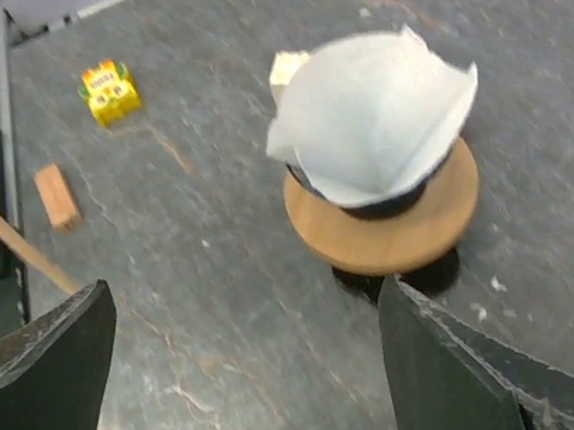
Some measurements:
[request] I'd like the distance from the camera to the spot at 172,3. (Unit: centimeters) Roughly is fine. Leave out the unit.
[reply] 69
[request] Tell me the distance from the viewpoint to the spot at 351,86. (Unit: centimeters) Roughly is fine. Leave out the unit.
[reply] 35
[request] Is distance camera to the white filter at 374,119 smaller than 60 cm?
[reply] yes
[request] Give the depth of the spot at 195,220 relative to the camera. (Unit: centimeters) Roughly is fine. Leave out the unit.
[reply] 52
